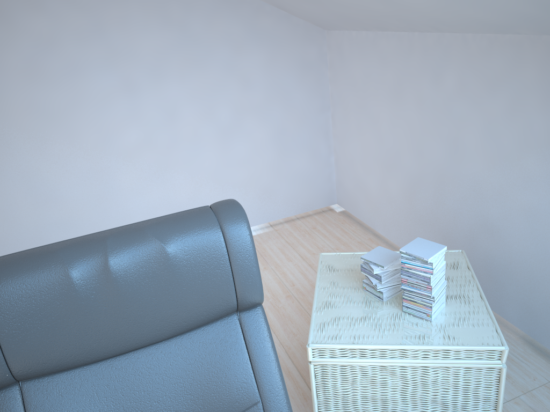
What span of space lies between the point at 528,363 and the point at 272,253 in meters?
1.85

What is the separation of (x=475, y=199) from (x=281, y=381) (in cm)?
176

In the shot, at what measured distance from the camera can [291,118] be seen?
12.5 ft

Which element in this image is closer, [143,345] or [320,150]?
[143,345]

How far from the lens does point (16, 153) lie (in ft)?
10.4

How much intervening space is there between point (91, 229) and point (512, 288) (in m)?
2.80

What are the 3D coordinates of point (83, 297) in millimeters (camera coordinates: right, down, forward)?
(-465, 222, 1155)

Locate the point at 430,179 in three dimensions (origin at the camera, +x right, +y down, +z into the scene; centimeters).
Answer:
(94, -16, 289)

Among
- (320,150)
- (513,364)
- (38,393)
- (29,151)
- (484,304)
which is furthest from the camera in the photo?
(320,150)

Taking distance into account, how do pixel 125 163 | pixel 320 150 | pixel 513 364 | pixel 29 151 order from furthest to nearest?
pixel 320 150, pixel 125 163, pixel 29 151, pixel 513 364

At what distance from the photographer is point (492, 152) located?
7.78ft

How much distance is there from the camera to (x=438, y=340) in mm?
1808

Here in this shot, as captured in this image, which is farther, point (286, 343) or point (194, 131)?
point (194, 131)

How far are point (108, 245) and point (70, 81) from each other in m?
2.34

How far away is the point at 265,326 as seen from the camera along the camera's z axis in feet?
4.30

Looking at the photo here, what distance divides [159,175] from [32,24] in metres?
1.26

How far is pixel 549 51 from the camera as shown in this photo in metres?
1.95

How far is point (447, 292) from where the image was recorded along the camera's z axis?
82.1 inches

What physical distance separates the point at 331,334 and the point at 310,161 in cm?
226

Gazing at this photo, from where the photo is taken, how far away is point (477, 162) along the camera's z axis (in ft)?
8.16

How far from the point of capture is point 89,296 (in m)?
1.16

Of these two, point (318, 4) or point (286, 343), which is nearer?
point (286, 343)

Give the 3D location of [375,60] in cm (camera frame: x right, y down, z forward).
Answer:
(66, -96, 313)
